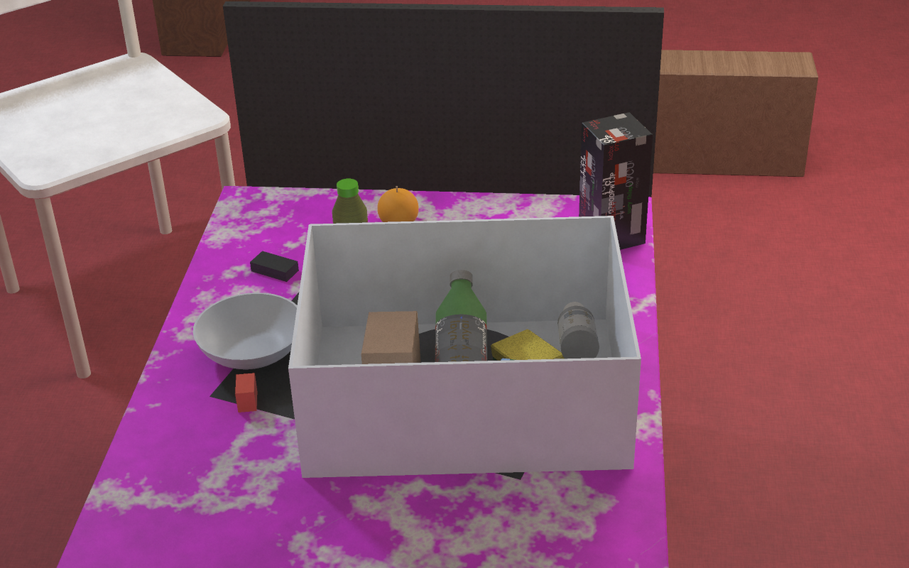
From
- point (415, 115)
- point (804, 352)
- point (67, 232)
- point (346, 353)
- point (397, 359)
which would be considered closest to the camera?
point (397, 359)

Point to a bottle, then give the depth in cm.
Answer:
(577,332), 168.8 cm

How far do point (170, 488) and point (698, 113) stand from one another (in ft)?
6.54

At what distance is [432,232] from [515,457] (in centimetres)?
33.7

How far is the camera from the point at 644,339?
184.3 centimetres

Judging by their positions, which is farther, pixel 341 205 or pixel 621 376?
pixel 341 205

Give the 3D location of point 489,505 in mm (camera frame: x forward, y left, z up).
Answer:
(1595, -41, -260)

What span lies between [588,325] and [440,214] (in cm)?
47.5

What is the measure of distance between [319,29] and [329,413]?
84.2 centimetres

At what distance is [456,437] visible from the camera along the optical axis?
1605 mm

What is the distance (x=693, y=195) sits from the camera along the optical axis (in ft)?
10.80

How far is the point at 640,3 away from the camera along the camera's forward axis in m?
4.21

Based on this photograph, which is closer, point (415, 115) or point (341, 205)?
point (341, 205)

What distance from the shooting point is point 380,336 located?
1.69 m

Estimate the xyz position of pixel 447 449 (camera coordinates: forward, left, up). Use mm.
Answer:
(1616, 9, -196)

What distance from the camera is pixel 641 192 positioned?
6.472ft

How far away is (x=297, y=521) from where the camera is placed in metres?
1.58

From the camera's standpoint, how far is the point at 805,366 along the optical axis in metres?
2.75
